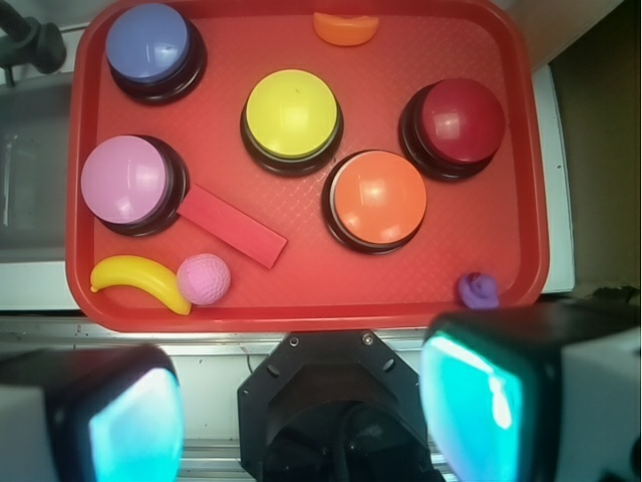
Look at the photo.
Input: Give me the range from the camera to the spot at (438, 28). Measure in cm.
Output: Roughly 30.1 centimetres.
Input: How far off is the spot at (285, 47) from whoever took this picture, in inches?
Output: Depth: 11.6 inches.
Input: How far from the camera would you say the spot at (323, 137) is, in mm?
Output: Close to 263 millimetres.
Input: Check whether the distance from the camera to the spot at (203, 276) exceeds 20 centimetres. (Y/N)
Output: Y
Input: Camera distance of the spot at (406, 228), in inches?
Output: About 10.1 inches from the camera.
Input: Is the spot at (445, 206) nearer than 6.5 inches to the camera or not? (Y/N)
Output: N
